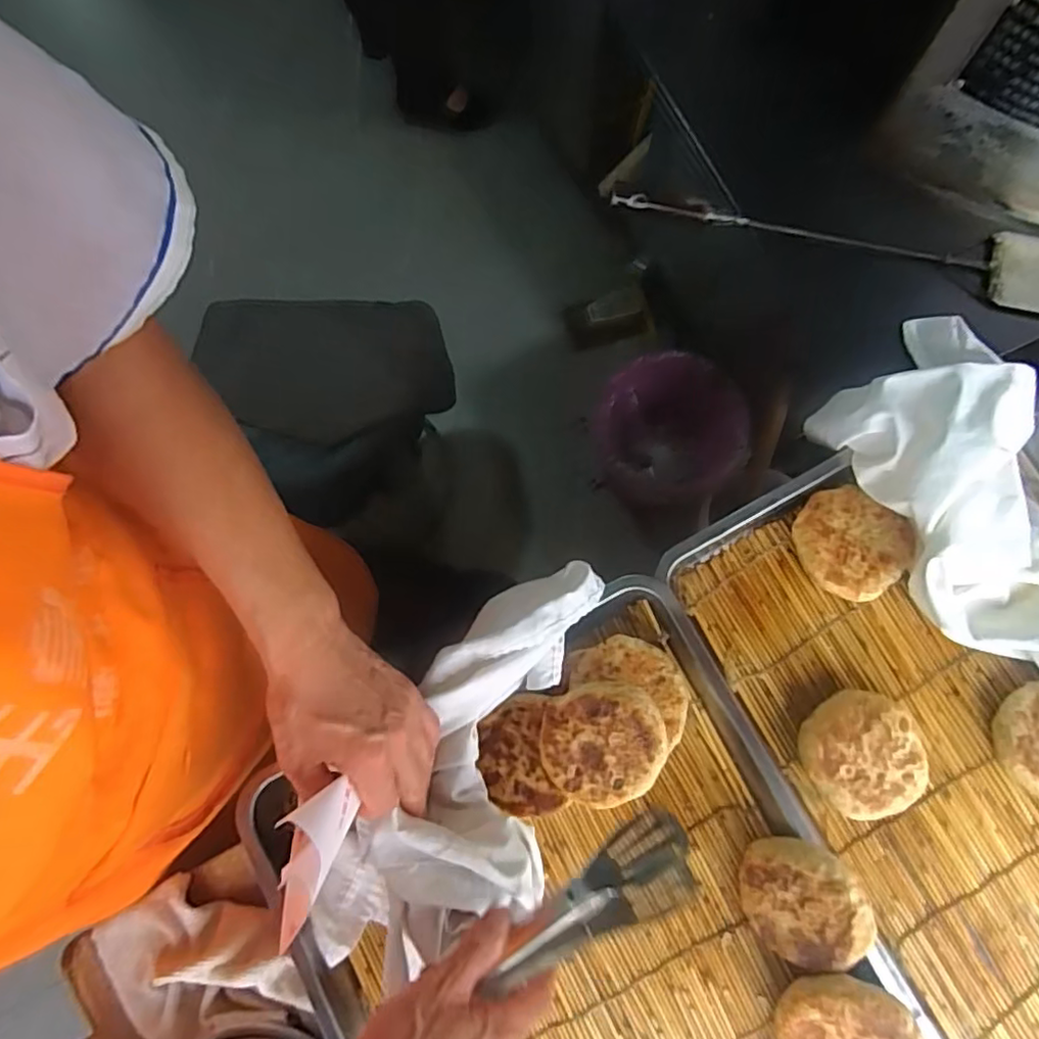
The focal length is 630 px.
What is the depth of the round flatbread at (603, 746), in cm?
48.1
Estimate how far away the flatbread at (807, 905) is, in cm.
47.2
